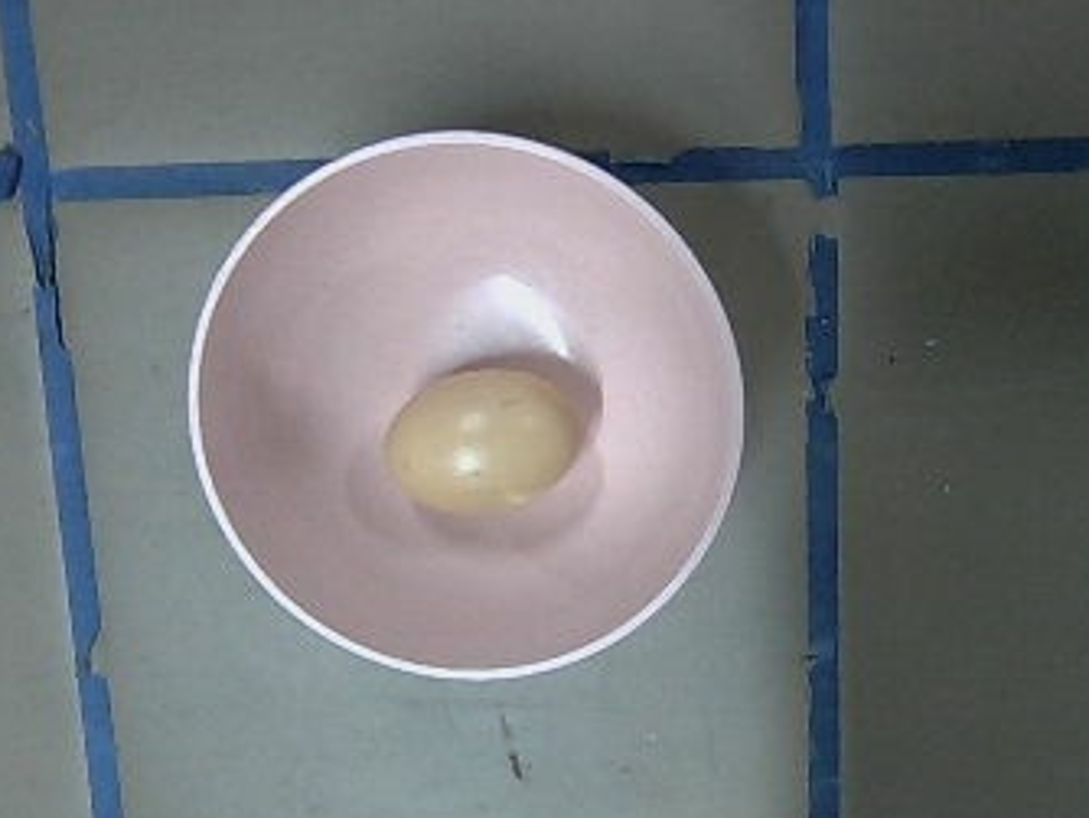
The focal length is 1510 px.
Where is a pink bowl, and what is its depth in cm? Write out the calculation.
Pixel: (441, 252)
Edges: (190, 405), (741, 405)
Span in the image = 741 - 190 = 551 px
Physical span ~ 14.9 cm
Distance = focal length * physical span / span in the image = 1510 * 14.9 / 551 = 40.8 cm
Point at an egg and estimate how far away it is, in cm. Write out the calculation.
Pixel: (484, 438)
Edges: (386, 441), (578, 441)
Span in the image = 578 - 386 = 192 px
Physical span ~ 5.6 cm
Distance = focal length * physical span / span in the image = 1510 * 5.6 / 192 = 44.0 cm
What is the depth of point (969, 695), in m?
0.487
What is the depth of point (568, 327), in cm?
45.7
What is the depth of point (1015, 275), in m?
0.456
